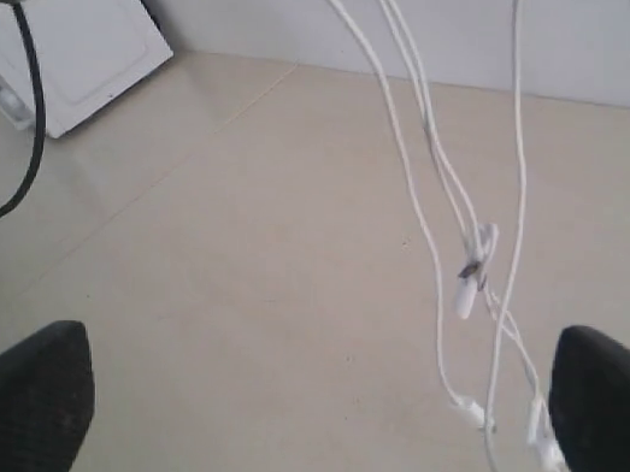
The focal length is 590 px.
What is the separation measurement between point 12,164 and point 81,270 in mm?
522

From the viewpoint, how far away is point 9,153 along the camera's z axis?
1.234 m

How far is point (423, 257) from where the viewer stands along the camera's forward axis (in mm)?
541

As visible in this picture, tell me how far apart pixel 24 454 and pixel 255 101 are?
0.874 m

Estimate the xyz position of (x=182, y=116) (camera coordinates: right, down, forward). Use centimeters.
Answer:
(-22.8, -20.7, 101.6)

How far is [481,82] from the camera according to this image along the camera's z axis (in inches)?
26.65

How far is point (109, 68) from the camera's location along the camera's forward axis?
1157 millimetres

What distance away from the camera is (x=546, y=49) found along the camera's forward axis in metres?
0.575

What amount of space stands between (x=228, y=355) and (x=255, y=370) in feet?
0.132

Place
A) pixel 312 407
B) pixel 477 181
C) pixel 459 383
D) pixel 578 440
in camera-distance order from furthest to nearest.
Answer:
pixel 477 181 > pixel 312 407 > pixel 459 383 > pixel 578 440

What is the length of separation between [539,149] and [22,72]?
96.4cm

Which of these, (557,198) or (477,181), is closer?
(557,198)

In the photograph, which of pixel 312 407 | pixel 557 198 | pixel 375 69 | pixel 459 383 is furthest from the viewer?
pixel 375 69

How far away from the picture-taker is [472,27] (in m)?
0.622

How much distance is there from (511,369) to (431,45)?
0.414 m

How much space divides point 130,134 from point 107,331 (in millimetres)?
488

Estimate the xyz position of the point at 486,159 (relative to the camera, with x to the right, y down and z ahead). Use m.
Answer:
(0.174, -0.078, 0.598)

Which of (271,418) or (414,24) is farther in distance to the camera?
(414,24)

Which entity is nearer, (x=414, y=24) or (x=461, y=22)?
(x=461, y=22)

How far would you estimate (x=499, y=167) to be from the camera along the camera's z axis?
1.906ft

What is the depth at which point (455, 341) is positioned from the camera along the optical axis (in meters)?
0.462

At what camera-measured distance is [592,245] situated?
1.547 ft

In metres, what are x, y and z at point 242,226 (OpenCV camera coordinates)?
(-0.085, -0.011, 0.698)
